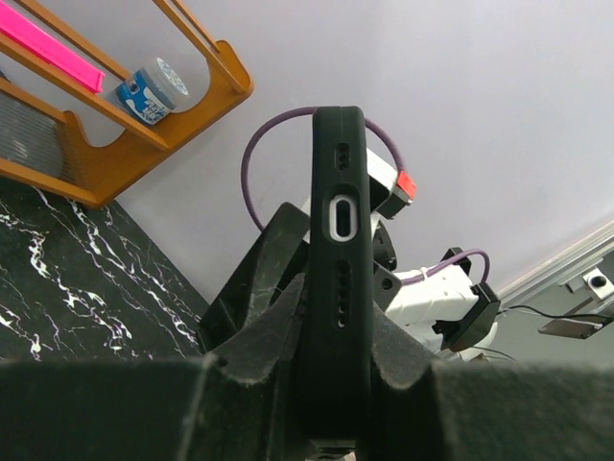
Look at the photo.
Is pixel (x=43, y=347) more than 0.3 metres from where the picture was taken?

yes

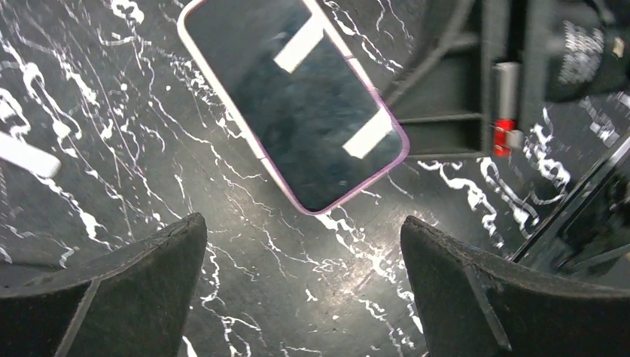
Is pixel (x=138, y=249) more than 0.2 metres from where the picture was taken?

no

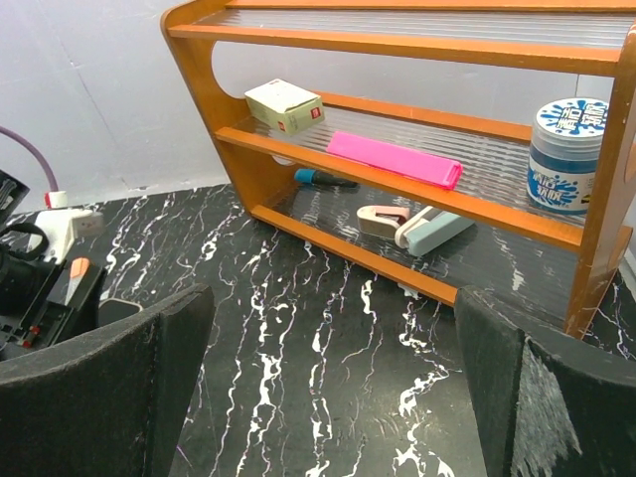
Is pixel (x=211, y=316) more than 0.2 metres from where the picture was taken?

no

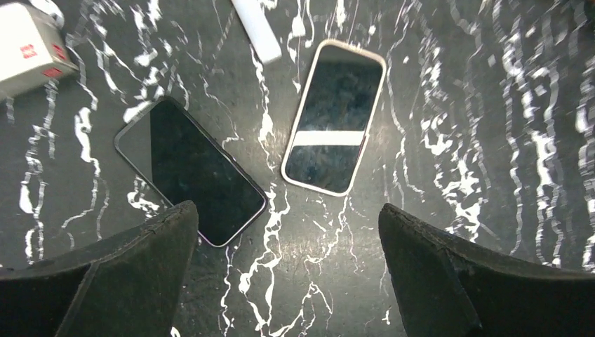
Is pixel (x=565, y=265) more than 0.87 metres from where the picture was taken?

no

